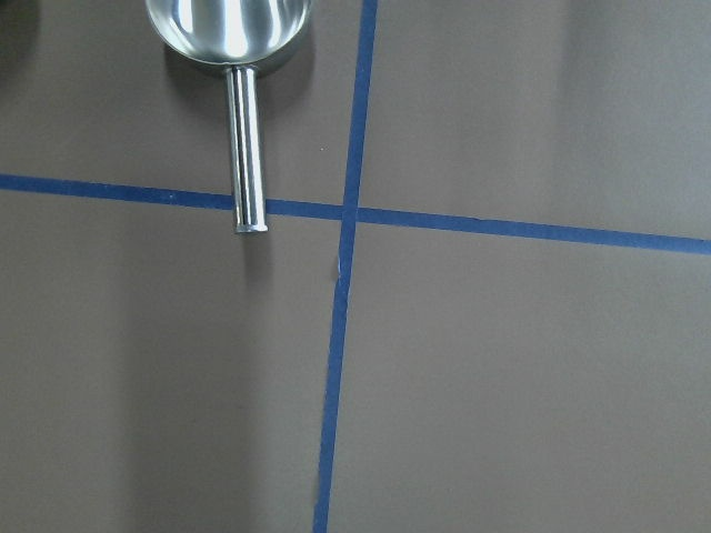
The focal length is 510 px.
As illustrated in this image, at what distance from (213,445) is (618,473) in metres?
0.286

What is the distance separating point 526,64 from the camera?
1.130ft

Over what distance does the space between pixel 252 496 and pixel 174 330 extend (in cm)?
12.7

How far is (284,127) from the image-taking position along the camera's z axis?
340mm

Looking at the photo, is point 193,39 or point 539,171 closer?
point 193,39

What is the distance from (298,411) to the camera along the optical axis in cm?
35.2

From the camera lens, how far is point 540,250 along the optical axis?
0.353m

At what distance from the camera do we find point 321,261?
347 millimetres

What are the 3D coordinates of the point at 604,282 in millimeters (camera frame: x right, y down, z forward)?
(172, 12, 356)

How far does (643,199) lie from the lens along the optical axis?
35.4cm

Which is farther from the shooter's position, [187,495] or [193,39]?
[187,495]

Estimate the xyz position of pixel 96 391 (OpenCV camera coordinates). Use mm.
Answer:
(-175, 85, 345)

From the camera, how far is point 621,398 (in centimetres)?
36.2

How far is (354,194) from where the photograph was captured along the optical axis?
1.131ft

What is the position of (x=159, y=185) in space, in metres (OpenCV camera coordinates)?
(-0.130, -0.052, 0.339)

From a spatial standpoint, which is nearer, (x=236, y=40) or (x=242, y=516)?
(x=236, y=40)

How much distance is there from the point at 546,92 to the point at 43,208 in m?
0.342

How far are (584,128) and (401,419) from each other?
0.235m

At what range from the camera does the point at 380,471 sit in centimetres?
35.7

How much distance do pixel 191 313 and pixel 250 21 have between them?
19.2 centimetres
